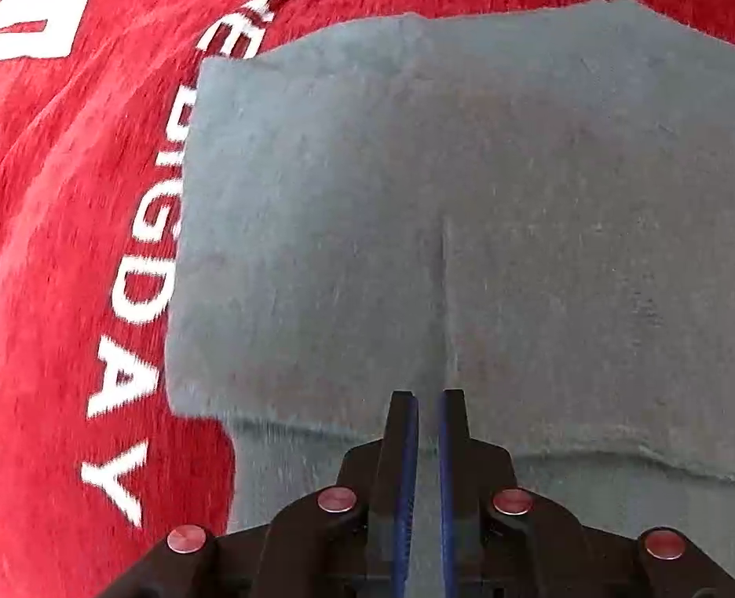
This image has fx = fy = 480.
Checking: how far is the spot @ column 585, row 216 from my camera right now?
about 17.1 cm
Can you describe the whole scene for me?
A soft grey cloth item, partly folded over itself, lies on a red fabric printed with white letters. The two dark fingers of a gripper reach in from the bottom of the view, with reddish round fasteners on their linkages.
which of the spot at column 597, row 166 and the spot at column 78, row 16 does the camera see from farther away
the spot at column 78, row 16
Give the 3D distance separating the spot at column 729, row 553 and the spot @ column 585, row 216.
about 15.8 cm
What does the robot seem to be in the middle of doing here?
It seems to be handling or folding a piece of cloth.
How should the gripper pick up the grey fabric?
Gently pinch it by an edge.
